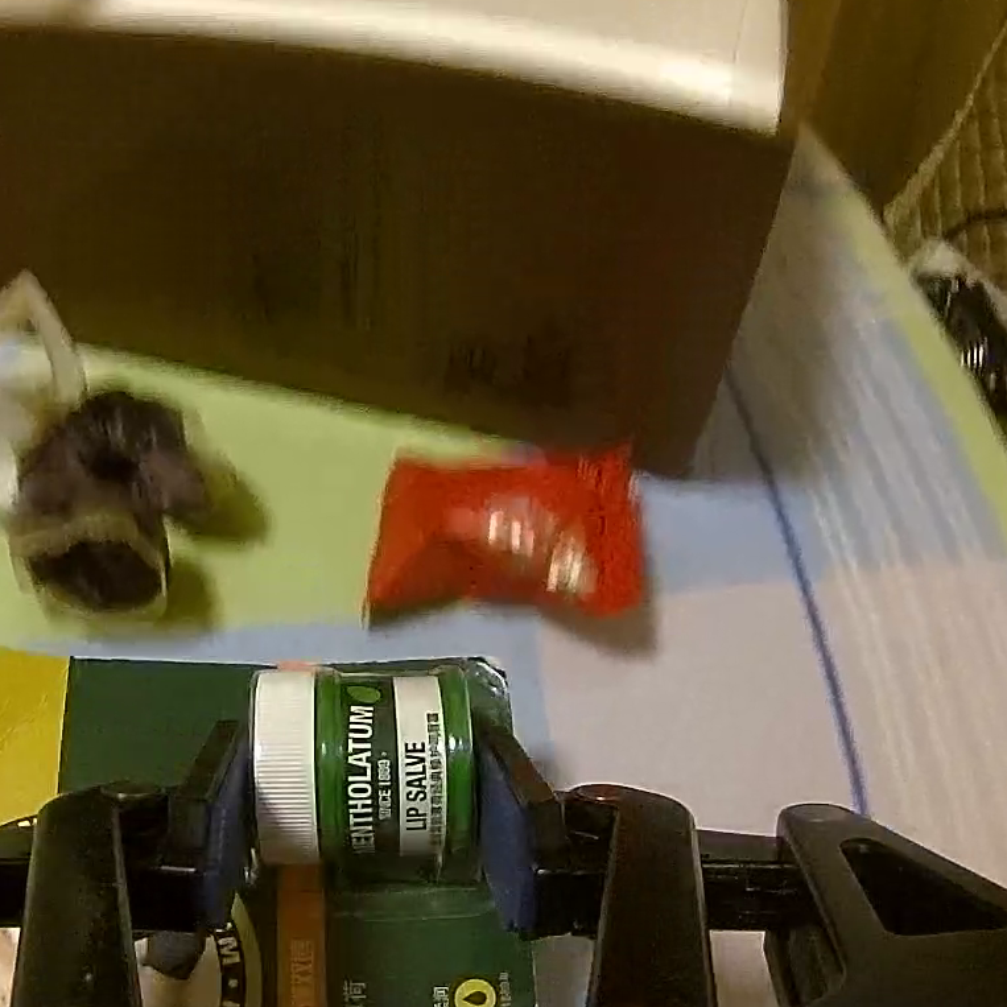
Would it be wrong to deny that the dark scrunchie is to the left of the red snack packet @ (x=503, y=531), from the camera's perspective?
yes

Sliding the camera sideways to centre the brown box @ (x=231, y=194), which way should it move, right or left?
left

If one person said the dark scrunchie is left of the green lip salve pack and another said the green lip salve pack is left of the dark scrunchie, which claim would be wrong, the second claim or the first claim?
the second claim

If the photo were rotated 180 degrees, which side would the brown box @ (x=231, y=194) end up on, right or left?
right

